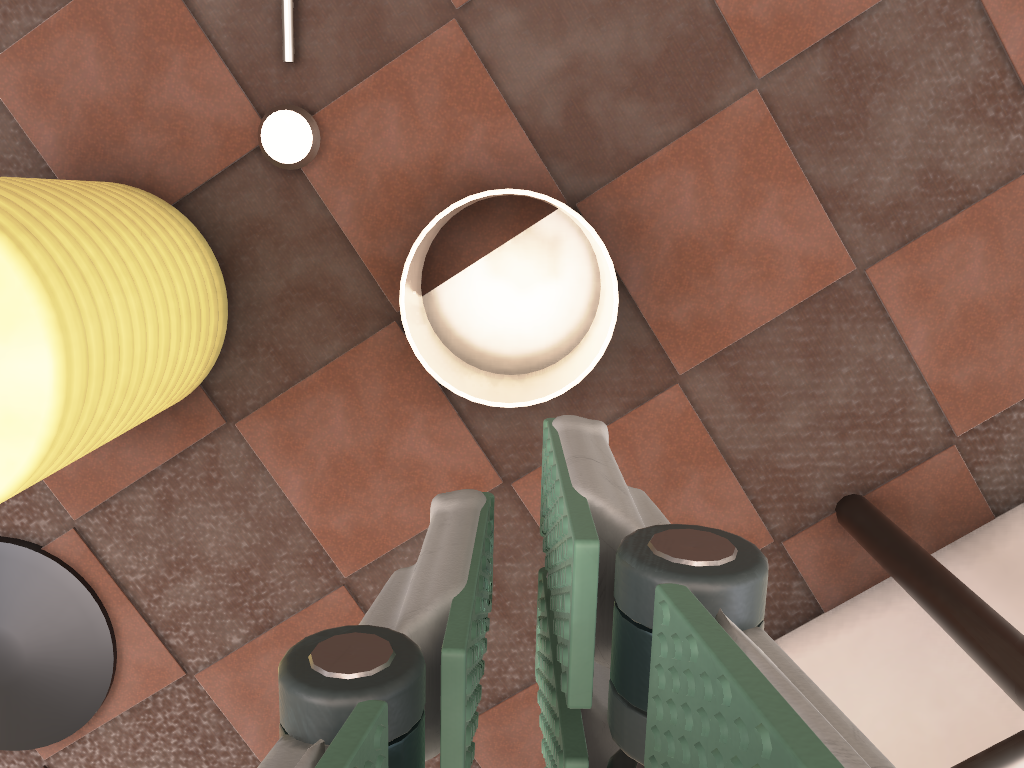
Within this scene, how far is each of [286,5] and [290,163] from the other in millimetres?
104

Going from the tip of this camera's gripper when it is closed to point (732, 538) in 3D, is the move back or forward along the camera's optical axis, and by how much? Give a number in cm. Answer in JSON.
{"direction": "back", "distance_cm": 5.2}

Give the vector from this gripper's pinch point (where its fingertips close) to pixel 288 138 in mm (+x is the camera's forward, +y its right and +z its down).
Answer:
(432, -155, -210)

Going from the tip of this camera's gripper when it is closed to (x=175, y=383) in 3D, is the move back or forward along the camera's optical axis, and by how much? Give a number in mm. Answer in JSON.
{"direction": "forward", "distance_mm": 399}

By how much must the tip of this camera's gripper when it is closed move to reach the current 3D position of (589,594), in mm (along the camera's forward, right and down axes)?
(-50, 10, -12)

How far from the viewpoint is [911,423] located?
650mm

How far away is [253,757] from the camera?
71.5 centimetres

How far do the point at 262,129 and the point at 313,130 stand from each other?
0.115 ft

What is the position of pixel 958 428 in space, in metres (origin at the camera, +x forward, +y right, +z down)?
(0.646, 0.330, 0.033)

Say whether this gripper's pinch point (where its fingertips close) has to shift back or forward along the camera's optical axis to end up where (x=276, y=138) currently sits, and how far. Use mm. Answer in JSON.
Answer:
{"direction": "forward", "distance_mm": 432}

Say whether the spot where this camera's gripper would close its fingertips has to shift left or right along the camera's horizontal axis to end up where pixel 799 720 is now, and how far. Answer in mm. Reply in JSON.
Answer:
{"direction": "right", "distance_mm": 25}

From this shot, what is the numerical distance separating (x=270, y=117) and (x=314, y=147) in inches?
1.38

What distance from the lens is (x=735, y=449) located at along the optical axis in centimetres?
65.6

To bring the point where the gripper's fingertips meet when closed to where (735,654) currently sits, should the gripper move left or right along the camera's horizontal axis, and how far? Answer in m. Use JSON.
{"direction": "right", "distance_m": 0.023}

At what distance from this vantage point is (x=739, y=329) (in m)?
0.634

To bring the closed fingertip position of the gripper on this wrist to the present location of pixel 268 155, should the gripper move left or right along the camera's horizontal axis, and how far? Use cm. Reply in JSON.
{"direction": "left", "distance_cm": 17.0}

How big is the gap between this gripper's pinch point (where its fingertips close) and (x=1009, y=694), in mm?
370

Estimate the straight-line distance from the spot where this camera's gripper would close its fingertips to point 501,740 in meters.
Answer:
0.587

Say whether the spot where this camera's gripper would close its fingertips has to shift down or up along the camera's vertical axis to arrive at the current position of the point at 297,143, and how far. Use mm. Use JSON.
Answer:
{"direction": "up", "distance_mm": 207}

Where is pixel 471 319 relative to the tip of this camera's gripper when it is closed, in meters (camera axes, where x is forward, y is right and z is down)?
(0.465, -0.030, -0.088)
